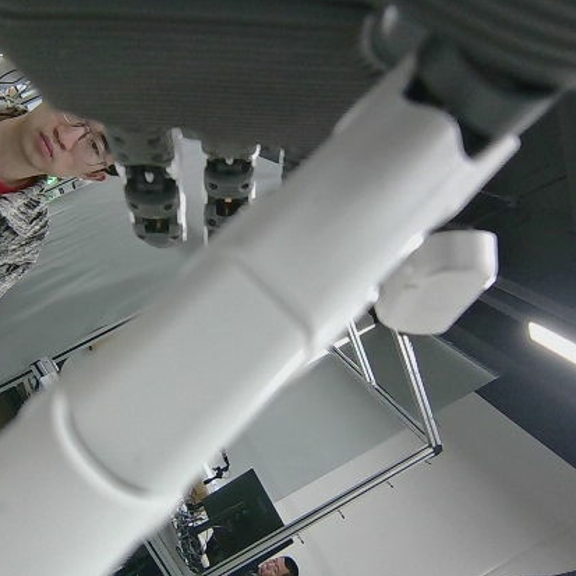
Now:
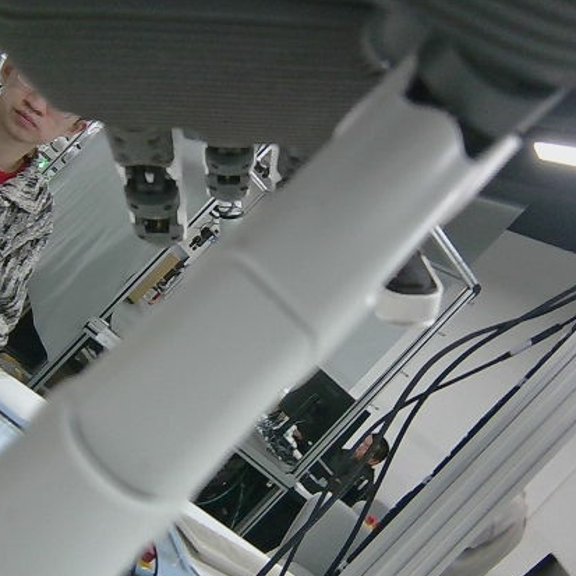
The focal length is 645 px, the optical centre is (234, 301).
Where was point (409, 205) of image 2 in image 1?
moved
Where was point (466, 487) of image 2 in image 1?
out of view
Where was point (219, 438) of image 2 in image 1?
moved
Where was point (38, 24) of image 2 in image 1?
on the gripper
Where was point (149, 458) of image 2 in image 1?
moved
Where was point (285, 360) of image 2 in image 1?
moved
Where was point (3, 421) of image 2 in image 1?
out of view
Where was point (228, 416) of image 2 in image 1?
moved
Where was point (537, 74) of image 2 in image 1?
on the gripper
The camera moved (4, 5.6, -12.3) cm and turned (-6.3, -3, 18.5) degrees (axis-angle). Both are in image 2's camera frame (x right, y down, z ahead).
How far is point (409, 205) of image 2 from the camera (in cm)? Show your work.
In image 1: it moved, so can't triangulate
Estimated depth ~ 7.8 cm
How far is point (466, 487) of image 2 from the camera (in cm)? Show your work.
In image 1: out of view, so can't triangulate
Estimated depth ~ 56.3 cm
